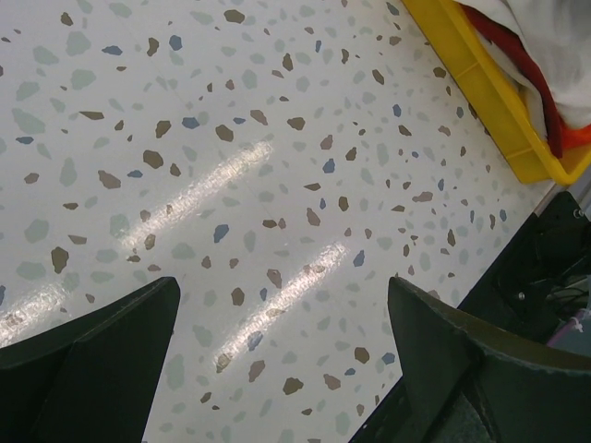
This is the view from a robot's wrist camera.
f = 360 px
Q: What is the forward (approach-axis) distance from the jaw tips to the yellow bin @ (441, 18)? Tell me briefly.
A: Approx. 38.5 centimeters.
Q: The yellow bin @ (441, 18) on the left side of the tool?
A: No
